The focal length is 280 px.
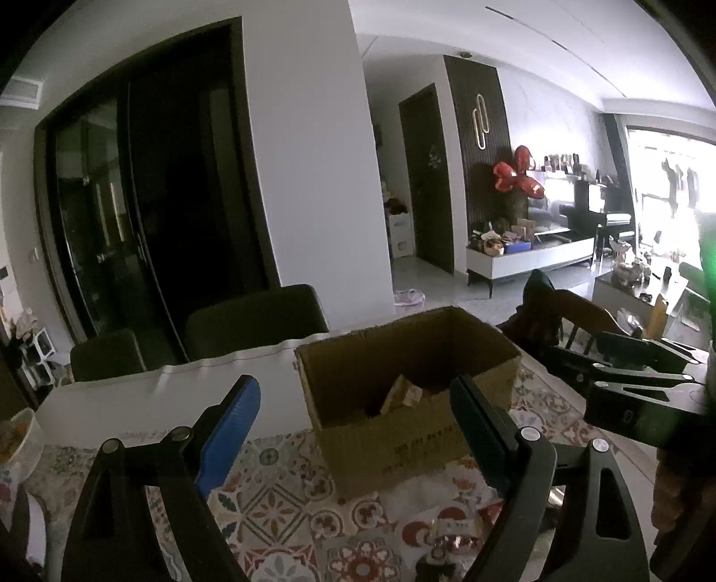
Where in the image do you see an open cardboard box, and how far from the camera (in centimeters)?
(393, 442), 24.2 centimeters

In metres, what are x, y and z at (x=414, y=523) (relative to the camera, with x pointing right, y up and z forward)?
(0.068, -0.250, 0.237)

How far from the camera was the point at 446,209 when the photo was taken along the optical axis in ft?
8.740

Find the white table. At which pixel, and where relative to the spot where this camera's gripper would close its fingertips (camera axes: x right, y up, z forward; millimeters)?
[134,398], offset (-538, -195, 354)

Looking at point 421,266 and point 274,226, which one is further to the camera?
point 421,266

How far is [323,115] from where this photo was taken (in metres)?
1.108

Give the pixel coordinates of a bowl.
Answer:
(17, 439)

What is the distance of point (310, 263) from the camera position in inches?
54.33

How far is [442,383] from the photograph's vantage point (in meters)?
0.431

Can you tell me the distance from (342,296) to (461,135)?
6.157 feet

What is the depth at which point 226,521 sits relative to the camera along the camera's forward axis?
0.806 ft

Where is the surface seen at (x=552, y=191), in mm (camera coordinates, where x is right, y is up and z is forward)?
(2281, 1300, 2381)

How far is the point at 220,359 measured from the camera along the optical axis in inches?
24.15

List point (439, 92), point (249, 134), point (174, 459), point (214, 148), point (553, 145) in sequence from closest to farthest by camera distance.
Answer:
1. point (174, 459)
2. point (249, 134)
3. point (214, 148)
4. point (439, 92)
5. point (553, 145)

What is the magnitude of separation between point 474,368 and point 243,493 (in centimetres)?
37.1

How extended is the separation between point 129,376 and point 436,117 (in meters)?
3.083

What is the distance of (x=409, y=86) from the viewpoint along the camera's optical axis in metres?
2.411

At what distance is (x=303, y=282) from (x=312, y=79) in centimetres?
107.0

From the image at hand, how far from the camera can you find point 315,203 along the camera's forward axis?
127.3 cm

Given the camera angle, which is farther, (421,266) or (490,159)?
(421,266)
